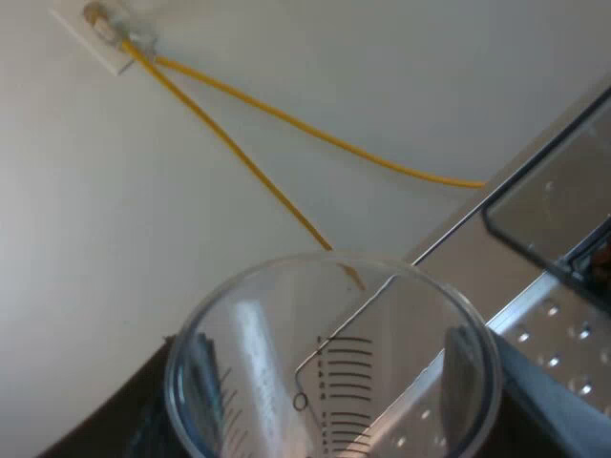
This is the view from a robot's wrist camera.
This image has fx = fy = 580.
distance camera to the spot at (507,54): 100 cm
the spot at (585,28) distance from lens: 102 cm
depth of the spot at (55,272): 95 cm
camera-to-spot at (421,105) distance: 101 cm
line length the spot at (244,211) to the spot at (250,344): 90 cm
the spot at (273,166) depth estimate: 98 cm
